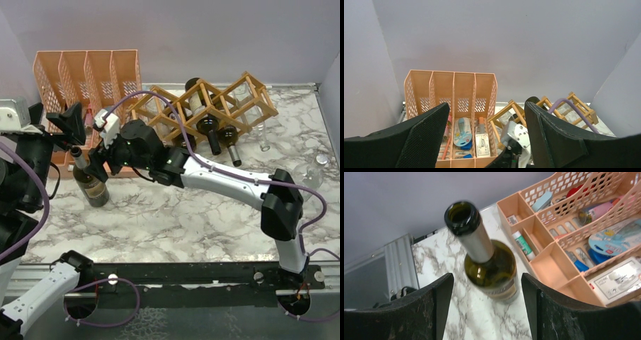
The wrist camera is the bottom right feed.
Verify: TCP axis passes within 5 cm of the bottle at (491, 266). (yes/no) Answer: Yes
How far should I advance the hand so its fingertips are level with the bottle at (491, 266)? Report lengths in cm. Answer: 2.7 cm
